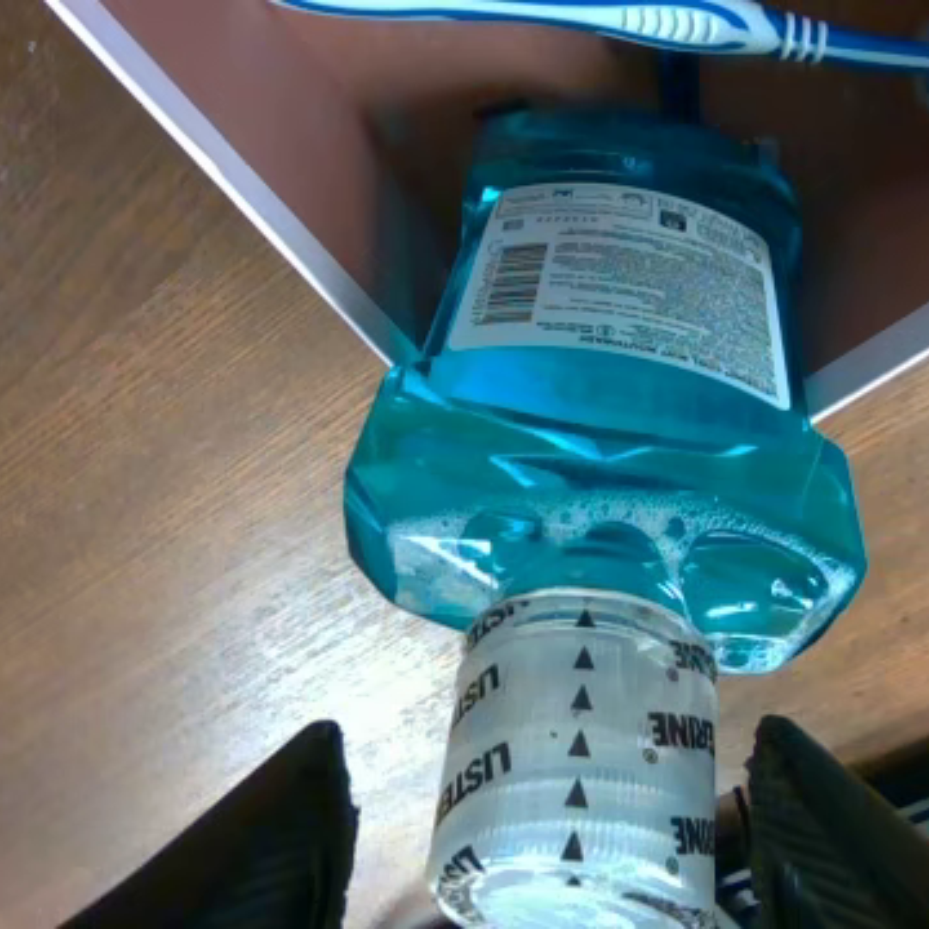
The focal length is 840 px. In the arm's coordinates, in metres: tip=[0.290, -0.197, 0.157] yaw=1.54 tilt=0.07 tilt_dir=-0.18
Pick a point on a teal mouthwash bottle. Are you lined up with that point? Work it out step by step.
Teal mouthwash bottle: at (597, 491)
Spot straight below the gripper: (562, 289)
Gap right in the picture ≈ 0.006 m
Gap up in the picture ≈ 0.019 m, after correcting for the viewing angle (in raw pixels, the point is below the landing spot)
Picture right, in the arm's axes = (cos(yaw), sin(yaw)) = (cos(1.54), sin(1.54)) = (0.031, 1.000)
Picture up, in the arm's axes = (-sin(yaw), cos(yaw)) = (-1.000, 0.031)
Move = gap right * picture right + gap up * picture up = 0.006 * (0.031, 1.000) + 0.019 * (-1.000, 0.031) = (-0.019, 0.007) m
New position = tip + move = (0.290, -0.197) + (-0.019, 0.007) = (0.271, -0.190) m
Length of the move = sqrt((-0.019)^2 + 0.007^2) = 0.02025 m
Lined up (within 0.02 m)? 0.02025 >= 0.02, so no
